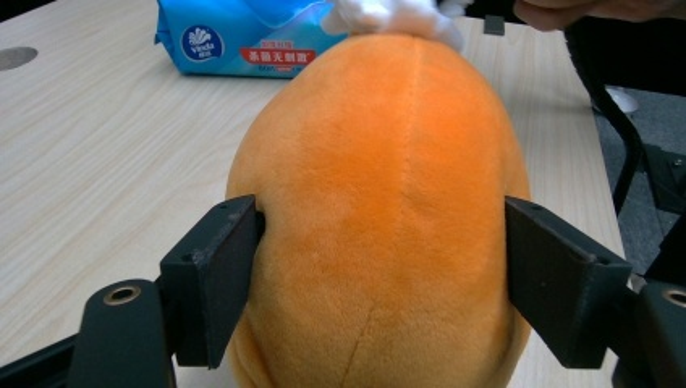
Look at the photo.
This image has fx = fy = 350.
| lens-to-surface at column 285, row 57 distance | 28 centimeters |
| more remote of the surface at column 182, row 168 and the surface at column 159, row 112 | The surface at column 159, row 112 |
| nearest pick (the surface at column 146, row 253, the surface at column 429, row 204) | The surface at column 429, row 204 |
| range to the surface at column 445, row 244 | 7 centimeters |
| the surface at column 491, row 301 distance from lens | 7 centimeters |
